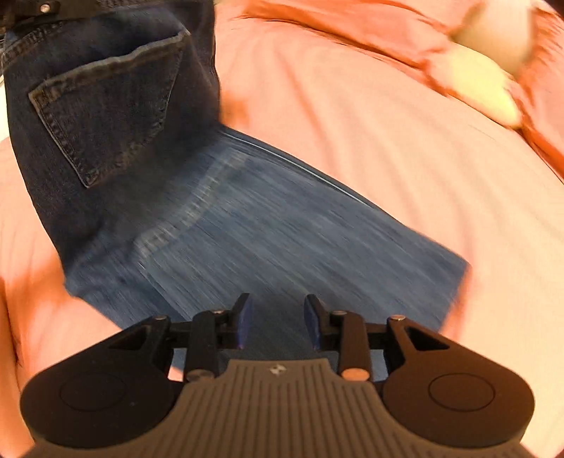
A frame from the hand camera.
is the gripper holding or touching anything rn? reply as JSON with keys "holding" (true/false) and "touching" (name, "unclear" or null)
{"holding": false, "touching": "unclear"}
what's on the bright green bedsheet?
The sheet is actually peach/orange rather than green, and there's a pair of dark blue jeans on it.
Where along the depth axis is the surface at column 300, row 220, counting from the camera (centimeters)? No need to be exact. Digits only.
27
So how far away from us is the jeans at column 247, row 226 in this picture (centimeters)? No need to be exact. Digits only.
27
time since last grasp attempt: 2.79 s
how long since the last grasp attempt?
It's been 2.79 s since the last grasp attempt.
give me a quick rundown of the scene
A pair of dark blue denim jeans is lying on peach-colored bedding, with part of it bunched up toward the upper left. Pillows or cushions in similar orange and yellow tones are blurred at the top right. The black gripper fingers are open at the bottom of the frame.
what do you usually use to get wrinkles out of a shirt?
An iron or a steamer
How far is the jeans at column 247, row 226 from the surface at column 498, row 293 (centimeters)? No need to be exact. Digits only.
29
